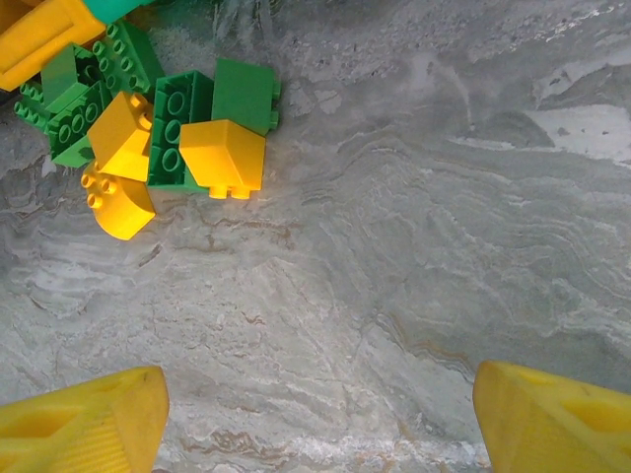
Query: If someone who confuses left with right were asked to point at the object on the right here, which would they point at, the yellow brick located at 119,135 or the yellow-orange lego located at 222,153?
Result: the yellow brick
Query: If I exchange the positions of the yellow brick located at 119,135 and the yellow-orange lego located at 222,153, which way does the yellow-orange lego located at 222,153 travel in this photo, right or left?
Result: left
